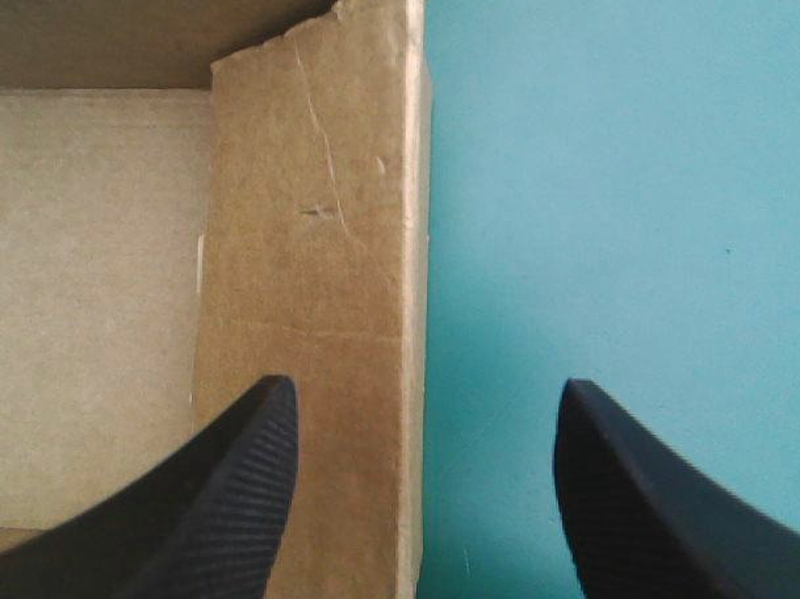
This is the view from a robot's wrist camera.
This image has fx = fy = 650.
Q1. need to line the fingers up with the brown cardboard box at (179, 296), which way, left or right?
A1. left

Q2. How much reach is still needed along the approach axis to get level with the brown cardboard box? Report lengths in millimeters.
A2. 138

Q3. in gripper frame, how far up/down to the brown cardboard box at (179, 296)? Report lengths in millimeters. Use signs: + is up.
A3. -37

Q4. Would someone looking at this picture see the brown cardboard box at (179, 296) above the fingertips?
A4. yes

